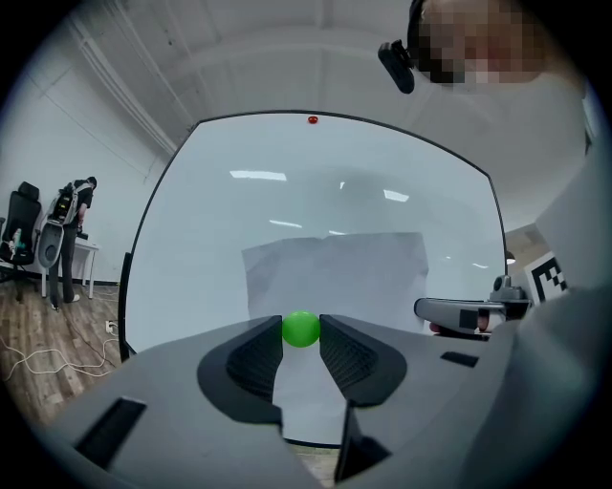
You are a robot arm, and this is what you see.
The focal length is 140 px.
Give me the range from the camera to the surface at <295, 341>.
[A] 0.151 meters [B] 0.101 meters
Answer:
[B] 0.101 meters
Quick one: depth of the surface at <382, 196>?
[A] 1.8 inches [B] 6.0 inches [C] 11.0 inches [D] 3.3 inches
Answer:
[C] 11.0 inches
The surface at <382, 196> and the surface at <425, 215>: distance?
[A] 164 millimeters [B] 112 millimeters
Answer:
[B] 112 millimeters
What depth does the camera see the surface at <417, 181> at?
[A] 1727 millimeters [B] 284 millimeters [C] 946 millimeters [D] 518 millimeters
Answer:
[B] 284 millimeters
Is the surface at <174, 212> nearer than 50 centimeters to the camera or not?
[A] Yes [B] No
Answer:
[A] Yes
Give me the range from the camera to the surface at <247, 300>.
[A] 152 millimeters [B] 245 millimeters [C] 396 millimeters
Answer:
[B] 245 millimeters
